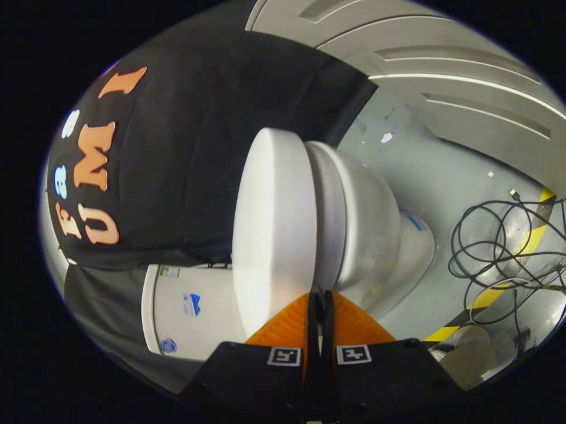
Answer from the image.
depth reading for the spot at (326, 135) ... 798 mm
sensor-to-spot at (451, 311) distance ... 276 mm
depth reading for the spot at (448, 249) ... 331 mm
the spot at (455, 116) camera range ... 189 mm
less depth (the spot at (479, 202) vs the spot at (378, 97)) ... the spot at (479, 202)
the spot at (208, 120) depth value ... 597 mm
